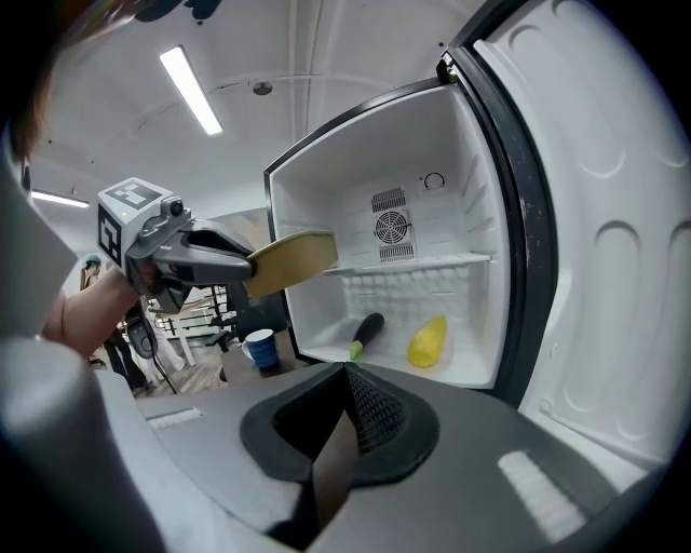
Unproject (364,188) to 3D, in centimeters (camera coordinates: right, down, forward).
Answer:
(5.1, -25.3, 42.7)

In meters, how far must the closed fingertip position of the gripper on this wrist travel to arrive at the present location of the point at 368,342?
0.259

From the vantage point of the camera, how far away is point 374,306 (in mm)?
477

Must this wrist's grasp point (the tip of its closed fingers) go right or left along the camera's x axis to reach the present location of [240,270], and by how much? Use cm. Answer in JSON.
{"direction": "left", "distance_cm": 9.7}

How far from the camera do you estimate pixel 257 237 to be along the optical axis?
127.23 inches

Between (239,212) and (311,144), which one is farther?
(239,212)

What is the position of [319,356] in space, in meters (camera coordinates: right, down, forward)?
(-0.060, 0.176, 0.339)

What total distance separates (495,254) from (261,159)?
356.2 cm

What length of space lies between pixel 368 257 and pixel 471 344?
0.326m

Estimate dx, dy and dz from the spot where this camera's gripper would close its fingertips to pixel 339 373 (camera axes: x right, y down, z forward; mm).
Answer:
(2, 11, -6)

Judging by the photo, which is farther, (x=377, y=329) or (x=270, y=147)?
(x=270, y=147)

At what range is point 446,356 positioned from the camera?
24.6cm

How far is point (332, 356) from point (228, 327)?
2887 mm

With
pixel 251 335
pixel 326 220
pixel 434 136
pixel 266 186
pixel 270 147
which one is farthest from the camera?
pixel 270 147

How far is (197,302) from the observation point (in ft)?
6.728

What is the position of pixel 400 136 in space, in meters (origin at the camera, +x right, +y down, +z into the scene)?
(0.098, -0.257, 0.234)

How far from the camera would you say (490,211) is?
0.150 metres

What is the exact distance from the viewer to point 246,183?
2.472 metres

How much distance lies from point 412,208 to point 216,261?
1.340 feet

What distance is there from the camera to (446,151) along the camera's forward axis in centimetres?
26.4

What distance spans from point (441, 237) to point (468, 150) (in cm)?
21.1

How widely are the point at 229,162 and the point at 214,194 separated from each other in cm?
65.5

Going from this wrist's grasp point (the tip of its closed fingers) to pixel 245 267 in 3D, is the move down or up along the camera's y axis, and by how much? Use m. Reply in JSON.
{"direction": "up", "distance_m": 0.063}

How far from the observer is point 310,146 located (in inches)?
9.83

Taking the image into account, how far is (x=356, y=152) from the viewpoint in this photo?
0.280m

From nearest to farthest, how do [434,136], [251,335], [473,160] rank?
[473,160] → [434,136] → [251,335]

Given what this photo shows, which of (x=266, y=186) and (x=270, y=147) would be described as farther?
(x=270, y=147)
